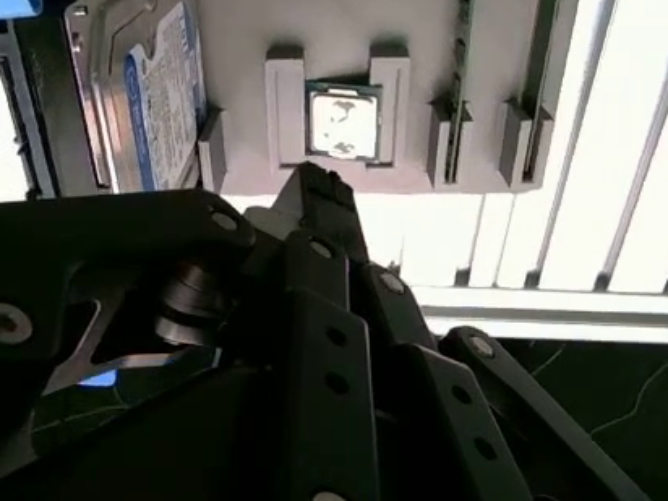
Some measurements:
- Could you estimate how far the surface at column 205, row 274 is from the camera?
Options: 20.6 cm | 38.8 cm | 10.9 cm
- 10.9 cm
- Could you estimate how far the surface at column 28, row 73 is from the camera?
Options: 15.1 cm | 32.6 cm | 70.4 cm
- 15.1 cm
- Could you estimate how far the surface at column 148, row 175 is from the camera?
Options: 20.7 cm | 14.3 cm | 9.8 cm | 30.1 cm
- 20.7 cm
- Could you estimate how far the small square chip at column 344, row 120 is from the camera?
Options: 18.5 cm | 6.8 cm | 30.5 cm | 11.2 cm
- 30.5 cm
